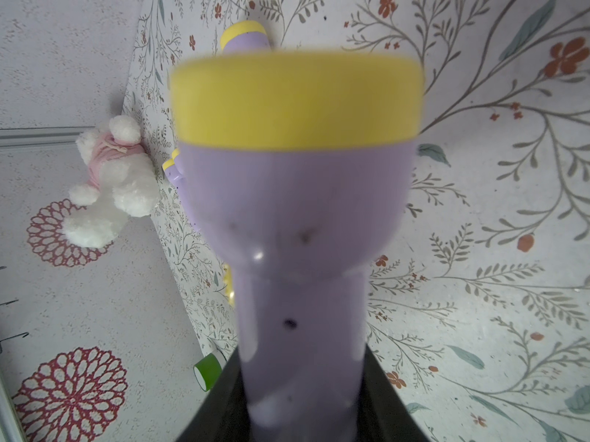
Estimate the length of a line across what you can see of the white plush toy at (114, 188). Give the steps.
Actual size ≈ 25.3 cm
Edges: (105, 245), (126, 115)
Size in pixels = √((126 - 105)² + (245 - 115)²) = 132 px
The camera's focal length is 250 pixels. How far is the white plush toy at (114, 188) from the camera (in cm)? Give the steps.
Depth = focal length × actual size / size in pixels = 250 × 25.3 / 132 = 47.9 cm
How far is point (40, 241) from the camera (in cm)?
60.3
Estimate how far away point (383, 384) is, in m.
0.071
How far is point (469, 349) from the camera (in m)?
0.195
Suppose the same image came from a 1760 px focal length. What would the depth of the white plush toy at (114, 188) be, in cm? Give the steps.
Depth = focal length × actual size / size in pixels = 1760 × 25.3 / 132 = 337.3 cm
